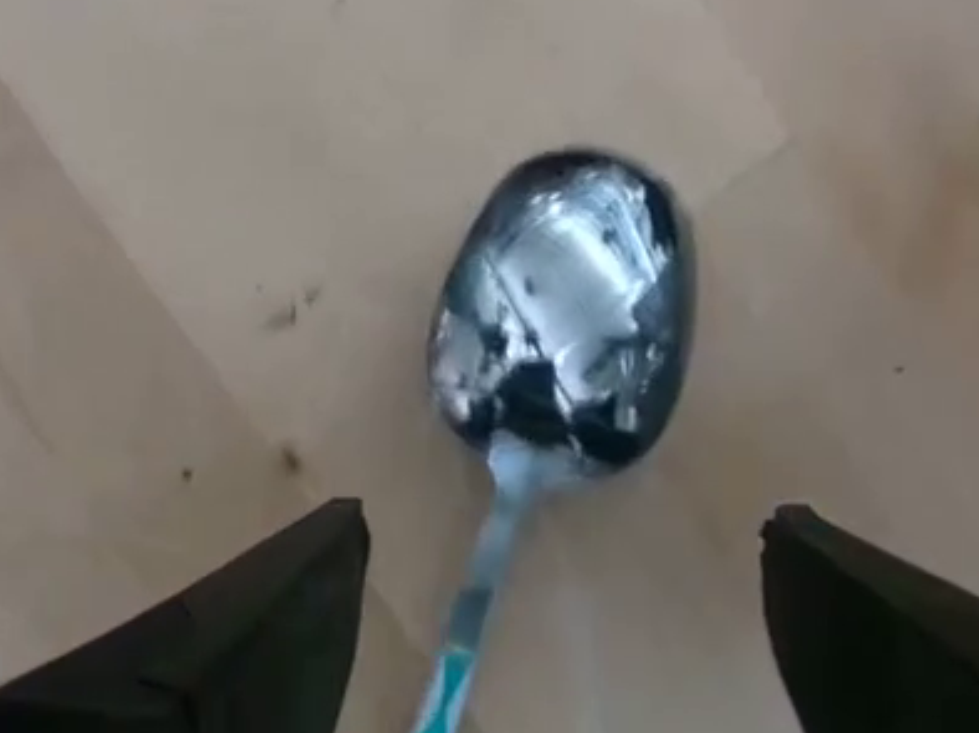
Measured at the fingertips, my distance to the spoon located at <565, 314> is 30 mm.
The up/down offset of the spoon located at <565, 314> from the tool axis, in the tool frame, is 27 mm up.
